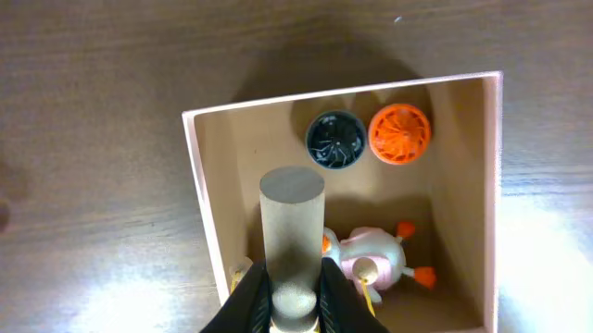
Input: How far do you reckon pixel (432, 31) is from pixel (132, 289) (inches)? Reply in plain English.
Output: Pixel (432, 31) and pixel (132, 289) sit about 15.5 in from each other.
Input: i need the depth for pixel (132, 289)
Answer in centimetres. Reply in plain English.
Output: Relative to the camera, pixel (132, 289) sits at a depth of 32.3 cm.
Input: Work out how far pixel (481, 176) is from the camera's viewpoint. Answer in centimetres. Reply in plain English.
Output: Pixel (481, 176) has a depth from the camera of 20.9 cm.
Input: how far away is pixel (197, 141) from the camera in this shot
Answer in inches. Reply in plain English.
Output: The distance from the camera to pixel (197, 141) is 7.4 in.
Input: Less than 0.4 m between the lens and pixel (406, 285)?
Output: Yep
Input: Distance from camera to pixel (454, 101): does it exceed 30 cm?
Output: Nope
